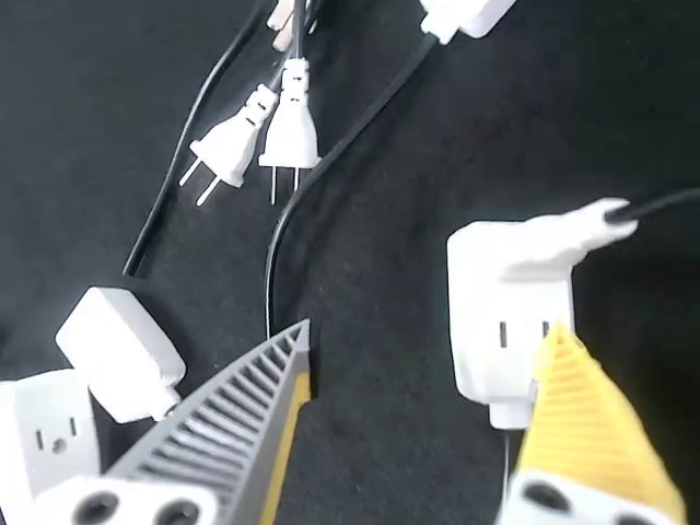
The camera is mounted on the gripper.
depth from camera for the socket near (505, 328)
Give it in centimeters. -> 13.9
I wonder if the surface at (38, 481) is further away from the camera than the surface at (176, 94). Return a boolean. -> false
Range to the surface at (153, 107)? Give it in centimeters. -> 21.0
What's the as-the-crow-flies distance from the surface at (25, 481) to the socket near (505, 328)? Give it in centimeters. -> 16.9
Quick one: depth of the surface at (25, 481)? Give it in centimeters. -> 17.2
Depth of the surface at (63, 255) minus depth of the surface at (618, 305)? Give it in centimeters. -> 7.3
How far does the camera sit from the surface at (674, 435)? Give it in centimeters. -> 13.6
